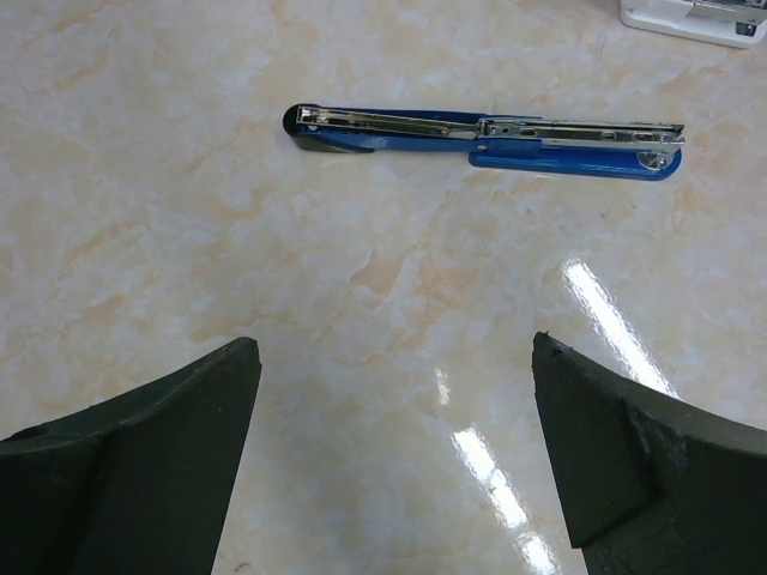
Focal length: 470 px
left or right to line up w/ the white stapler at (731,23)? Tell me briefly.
Looks like right.
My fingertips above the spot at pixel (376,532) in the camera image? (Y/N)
Y.
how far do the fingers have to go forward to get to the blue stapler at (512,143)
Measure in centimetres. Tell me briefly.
About 21.0 centimeters, forward only.
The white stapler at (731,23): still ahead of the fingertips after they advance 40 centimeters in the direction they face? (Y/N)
N.
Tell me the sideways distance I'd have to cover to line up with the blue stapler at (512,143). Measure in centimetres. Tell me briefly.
My estimate is 8.3 centimeters to the right.
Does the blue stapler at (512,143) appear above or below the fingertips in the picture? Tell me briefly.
In the picture, the blue stapler at (512,143) is above the fingertips.
